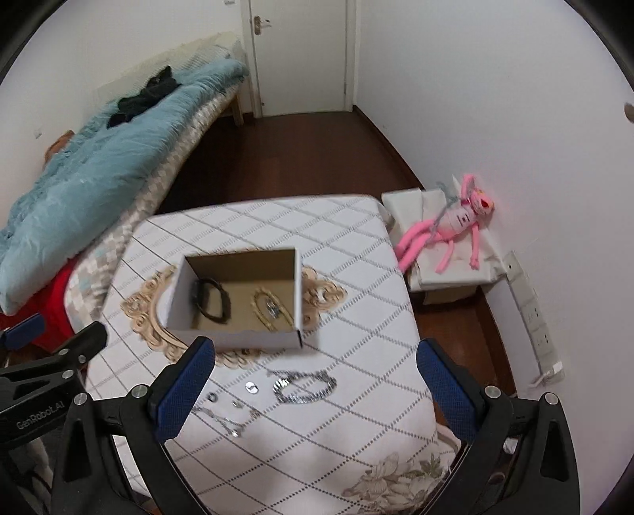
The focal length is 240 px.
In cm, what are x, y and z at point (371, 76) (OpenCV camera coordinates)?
(42.5, -145.3, 137.5)

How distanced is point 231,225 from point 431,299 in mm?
635

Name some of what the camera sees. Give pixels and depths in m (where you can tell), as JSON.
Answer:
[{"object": "thin chain", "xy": [222, 422]}, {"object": "pink plush toy", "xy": [448, 226], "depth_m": 0.728}, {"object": "door", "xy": [301, 56]}, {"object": "open cardboard box", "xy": [238, 339], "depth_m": 0.284}, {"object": "silver chain bracelet", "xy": [305, 386]}, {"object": "black band", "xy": [210, 299]}]

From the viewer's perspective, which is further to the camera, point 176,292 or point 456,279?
point 456,279

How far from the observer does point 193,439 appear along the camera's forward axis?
238 millimetres

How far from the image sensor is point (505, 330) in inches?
24.71

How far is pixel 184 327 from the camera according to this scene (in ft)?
1.014

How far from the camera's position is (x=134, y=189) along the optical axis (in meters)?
0.511

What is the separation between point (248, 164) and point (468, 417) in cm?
162.1

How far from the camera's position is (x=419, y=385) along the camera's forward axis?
0.923ft

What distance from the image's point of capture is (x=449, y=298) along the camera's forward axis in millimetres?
738

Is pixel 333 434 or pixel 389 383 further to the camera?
pixel 389 383

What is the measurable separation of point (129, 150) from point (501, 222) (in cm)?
114.8

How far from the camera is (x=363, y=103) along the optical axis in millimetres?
1715

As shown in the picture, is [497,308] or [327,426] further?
[497,308]

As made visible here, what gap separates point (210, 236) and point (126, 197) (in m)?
0.319

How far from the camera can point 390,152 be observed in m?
1.429

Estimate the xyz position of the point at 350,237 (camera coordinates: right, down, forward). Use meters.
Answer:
(0.062, -0.059, 0.435)
